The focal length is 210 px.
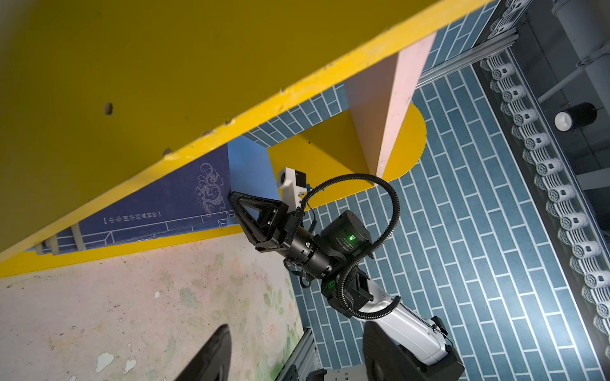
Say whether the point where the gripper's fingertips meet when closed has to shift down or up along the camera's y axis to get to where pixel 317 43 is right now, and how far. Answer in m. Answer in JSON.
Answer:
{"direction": "up", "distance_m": 0.103}

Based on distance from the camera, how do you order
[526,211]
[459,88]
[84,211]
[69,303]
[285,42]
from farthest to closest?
[459,88], [526,211], [69,303], [84,211], [285,42]

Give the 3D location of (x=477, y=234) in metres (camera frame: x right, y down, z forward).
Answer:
(0.593, 0.079, 0.698)

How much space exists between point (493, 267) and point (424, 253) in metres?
0.196

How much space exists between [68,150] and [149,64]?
0.071 m

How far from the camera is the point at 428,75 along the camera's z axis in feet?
2.461

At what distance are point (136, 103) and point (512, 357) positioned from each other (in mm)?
1043

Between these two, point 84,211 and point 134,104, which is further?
point 84,211

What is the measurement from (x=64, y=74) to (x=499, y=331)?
1040mm

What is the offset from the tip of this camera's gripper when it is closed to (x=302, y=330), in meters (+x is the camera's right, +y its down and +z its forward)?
(0.026, 0.388, 0.731)

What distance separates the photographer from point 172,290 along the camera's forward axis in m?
0.392

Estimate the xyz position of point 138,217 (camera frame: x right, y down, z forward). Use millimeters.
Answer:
(-150, 8, 203)

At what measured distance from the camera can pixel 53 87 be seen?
12.3 centimetres

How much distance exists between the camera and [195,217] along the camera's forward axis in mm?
264

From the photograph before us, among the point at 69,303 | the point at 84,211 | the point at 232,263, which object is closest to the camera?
the point at 84,211

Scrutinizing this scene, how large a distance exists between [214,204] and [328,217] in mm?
638

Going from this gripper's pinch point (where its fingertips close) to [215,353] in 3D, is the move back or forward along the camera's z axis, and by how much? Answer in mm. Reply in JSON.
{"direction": "back", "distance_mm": 21}

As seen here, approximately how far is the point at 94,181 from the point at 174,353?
0.365 metres

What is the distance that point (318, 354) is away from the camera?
0.869 m

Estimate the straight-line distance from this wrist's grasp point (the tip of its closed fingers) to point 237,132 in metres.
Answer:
0.085

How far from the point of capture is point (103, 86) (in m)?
0.109

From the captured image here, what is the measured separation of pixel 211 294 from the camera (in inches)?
18.51

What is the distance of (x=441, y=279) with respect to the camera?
2.399 feet

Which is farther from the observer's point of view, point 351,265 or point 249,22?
point 351,265

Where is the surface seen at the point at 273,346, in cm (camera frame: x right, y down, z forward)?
(-6.6, 37.4, 62.1)

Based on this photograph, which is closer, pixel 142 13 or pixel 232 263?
pixel 142 13

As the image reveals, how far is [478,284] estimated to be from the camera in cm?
69.2
